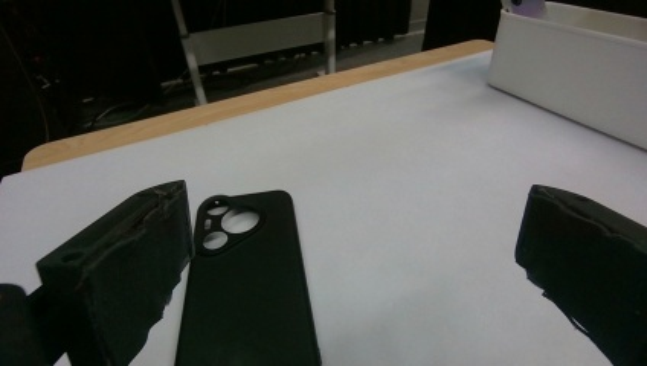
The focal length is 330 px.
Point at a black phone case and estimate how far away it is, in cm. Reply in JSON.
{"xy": [247, 324], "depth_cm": 19.2}
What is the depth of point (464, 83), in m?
0.468
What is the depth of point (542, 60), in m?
0.380
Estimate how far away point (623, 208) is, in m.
0.273
